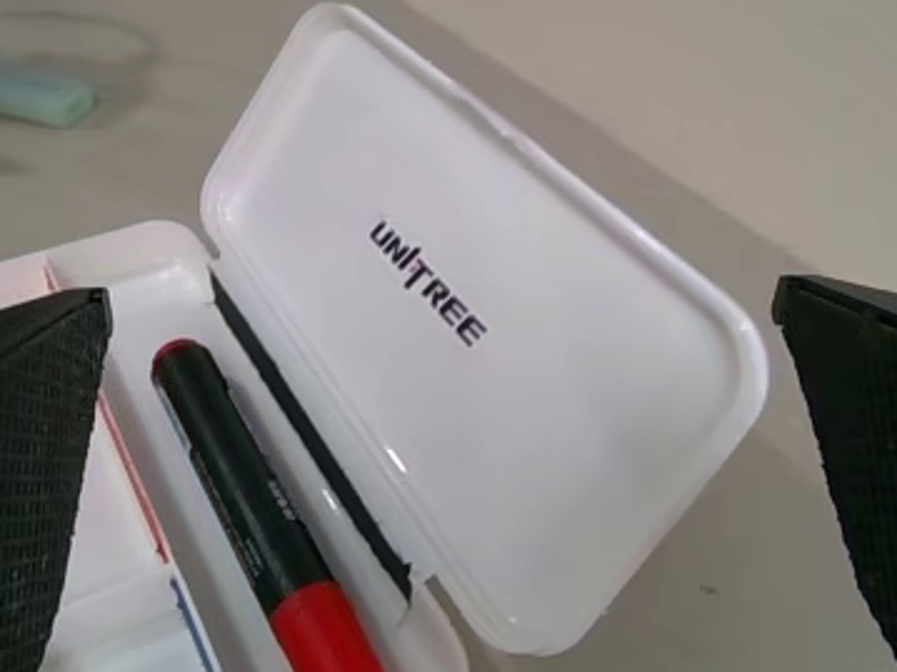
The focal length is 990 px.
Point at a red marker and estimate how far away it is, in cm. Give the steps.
Location: (316, 625)
Edge pixels: (240, 561), (304, 527)
Apparent size = sqrt((304 - 240)**2 + (561 - 527)**2) = 72 px
Actual size ~ 1.7 cm
Distance = focal length * actual size / apparent size = 990 * 1.7 / 72 = 23.4 cm
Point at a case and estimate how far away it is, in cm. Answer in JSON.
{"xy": [515, 373], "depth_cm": 23.8}
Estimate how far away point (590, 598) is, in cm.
20.5
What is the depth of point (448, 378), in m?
0.254
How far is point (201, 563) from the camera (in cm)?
25.3
